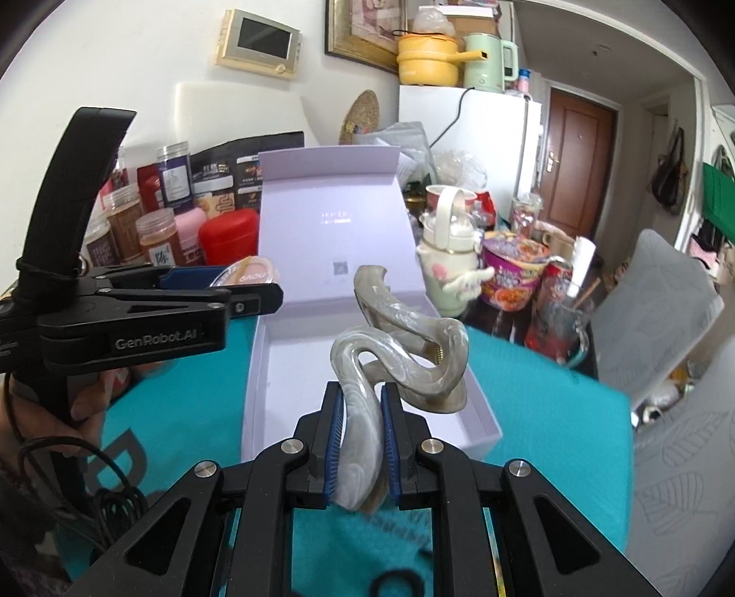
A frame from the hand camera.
Let me know the depth of the teal cloth at pixel (190, 398). Round it. Reply in plain English.
Answer: Approximately 29 centimeters.
I need the actual distance from the point at (201, 428) to the teal cloth at pixel (190, 398), not the on-screen one. Round it. Reply in plain English.
Answer: Approximately 5 centimeters.
The point at (214, 229) — depth? Round it. Reply in plain English.
Answer: It's about 35 centimeters away.
